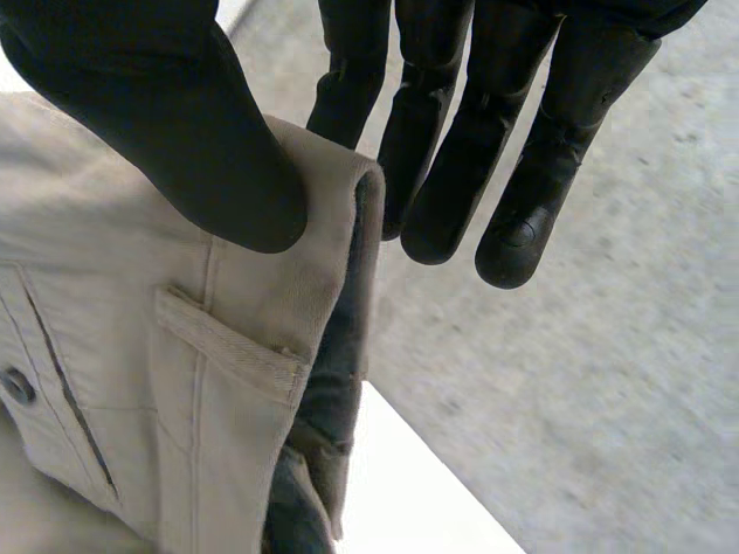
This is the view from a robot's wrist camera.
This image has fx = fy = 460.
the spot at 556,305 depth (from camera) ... 66 centimetres
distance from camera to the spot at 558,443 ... 66 centimetres
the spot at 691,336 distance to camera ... 60 centimetres
